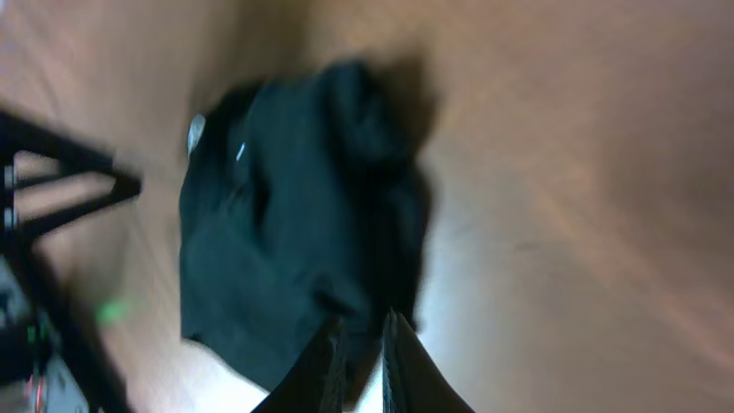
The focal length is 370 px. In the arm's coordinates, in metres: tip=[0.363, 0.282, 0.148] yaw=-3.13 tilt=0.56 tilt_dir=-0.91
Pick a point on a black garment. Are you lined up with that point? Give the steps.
Black garment: pixel (304, 208)
Where the gripper would land: (450, 261)
Gap right in the picture: about -0.077 m
Gap up in the picture: about 0.034 m
Picture right, in the arm's axes = (cos(yaw), sin(yaw)) = (cos(-3.13), sin(-3.13)) = (-1.000, -0.012)
Picture up, in the arm's axes = (-sin(yaw), cos(yaw)) = (0.012, -1.000)
Move = gap right * picture right + gap up * picture up = -0.077 * (-1.000, -0.012) + 0.034 * (0.012, -1.000) = (0.077, -0.033) m
Target = tip + move = (0.363, 0.282) + (0.077, -0.033) = (0.440, 0.249) m
Distance to move = sqrt(0.077^2 + (-0.033)^2) = 0.084 m
Lined up (within 0.02 m)? 0.084 >= 0.02, so no
